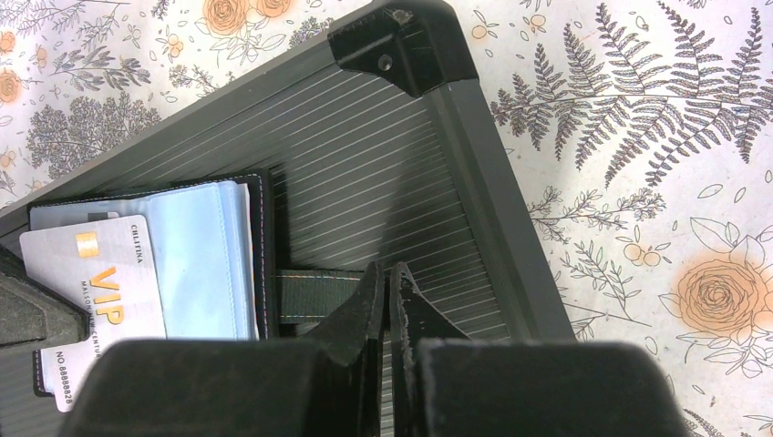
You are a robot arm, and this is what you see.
1. What is the fingertip distance to the pale credit card @ 89,259? Give it in cm. Number only.
14.5
